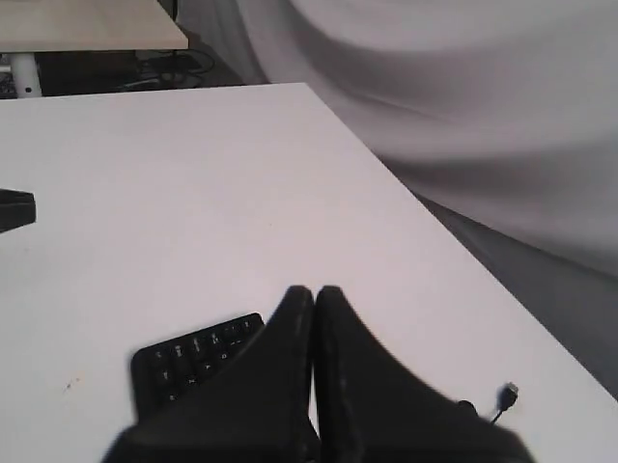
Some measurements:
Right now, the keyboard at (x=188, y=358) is 414 millimeters from the gripper tips.
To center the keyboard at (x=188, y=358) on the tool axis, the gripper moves 122 millimeters left and 242 millimeters down.
